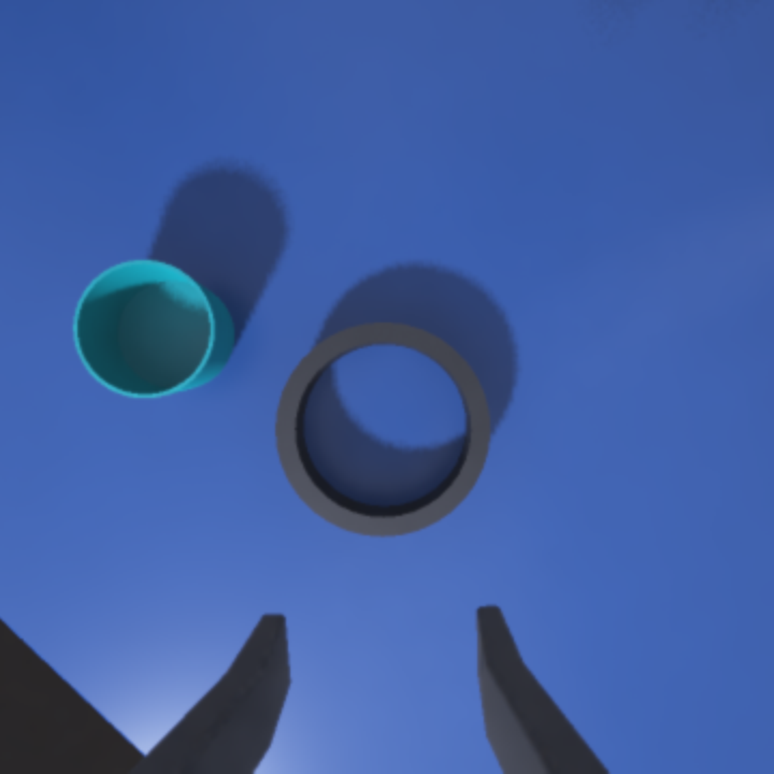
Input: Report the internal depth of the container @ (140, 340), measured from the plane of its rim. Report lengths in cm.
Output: 3 centimeters
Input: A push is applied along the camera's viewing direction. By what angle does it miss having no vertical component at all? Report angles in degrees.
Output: 88°
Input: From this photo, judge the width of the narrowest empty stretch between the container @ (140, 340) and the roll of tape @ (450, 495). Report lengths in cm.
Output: 3 centimeters
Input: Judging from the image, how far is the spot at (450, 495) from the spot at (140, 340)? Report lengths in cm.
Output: 15 centimeters
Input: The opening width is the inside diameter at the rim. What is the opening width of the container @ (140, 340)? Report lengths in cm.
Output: 5 centimeters
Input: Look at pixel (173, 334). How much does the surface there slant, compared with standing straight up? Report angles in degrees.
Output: 90°
